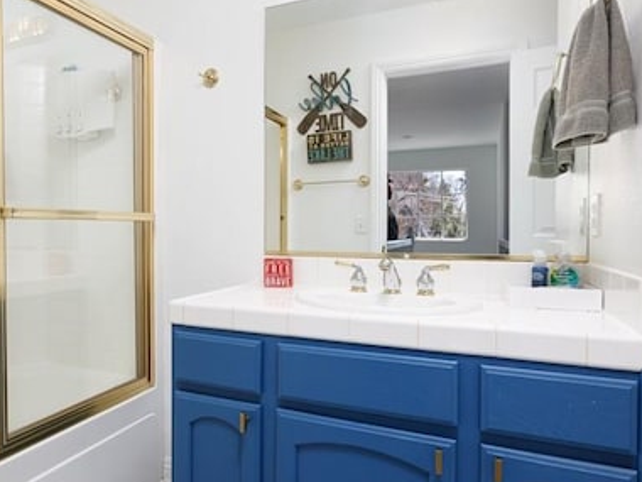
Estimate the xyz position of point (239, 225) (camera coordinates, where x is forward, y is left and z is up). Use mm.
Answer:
(2037, 350, 63)

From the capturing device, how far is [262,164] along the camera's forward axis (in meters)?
2.00

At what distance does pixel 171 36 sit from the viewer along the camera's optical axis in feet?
6.98

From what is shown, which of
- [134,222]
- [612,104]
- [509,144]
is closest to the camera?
[612,104]

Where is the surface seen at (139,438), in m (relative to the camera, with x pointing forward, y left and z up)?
(1.98, 0.77, -0.83)

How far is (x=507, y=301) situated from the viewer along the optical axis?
1.62 m

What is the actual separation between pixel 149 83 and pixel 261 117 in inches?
21.9

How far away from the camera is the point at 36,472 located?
1.47 metres

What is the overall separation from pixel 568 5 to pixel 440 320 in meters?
1.14

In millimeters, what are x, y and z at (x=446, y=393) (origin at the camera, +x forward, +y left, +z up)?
(1195, -285, -355)

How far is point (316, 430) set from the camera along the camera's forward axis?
1300 millimetres

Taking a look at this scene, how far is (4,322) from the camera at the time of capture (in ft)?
4.95

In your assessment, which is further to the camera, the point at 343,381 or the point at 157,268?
the point at 157,268

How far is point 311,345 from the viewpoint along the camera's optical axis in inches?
51.4

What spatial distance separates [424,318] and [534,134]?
32.5 inches

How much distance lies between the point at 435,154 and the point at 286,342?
0.91 metres

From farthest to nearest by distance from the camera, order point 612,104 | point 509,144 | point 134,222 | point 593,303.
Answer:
point 134,222
point 509,144
point 593,303
point 612,104

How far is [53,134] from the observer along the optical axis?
192 cm

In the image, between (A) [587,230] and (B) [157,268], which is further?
(B) [157,268]

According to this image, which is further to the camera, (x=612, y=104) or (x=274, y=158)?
(x=274, y=158)

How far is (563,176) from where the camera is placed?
173 centimetres

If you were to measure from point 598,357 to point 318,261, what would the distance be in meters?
1.04

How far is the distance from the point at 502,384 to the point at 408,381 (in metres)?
0.20
